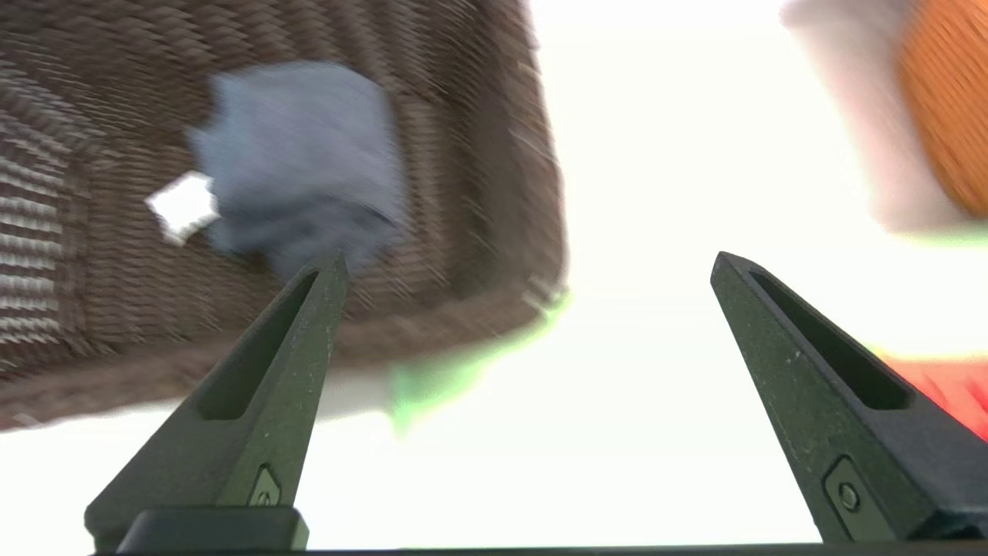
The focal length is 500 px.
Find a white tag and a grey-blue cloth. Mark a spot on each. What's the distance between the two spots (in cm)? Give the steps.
White tag: pixel (183, 203), depth ≈ 26.2 cm
Grey-blue cloth: pixel (296, 141), depth ≈ 25.5 cm
Offset in the image plane ≈ 7.1 cm
Depth offset = 26.2 − 25.5 = 0.7 cm
Total distance = √(offset in the image plane² + depth offset²) = √(7.1² + 0.7²) = 7.1 cm
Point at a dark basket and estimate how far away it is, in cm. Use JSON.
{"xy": [128, 310], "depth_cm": 28.5}
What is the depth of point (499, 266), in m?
0.241
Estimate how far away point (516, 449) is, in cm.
25.8
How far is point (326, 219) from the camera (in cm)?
24.8
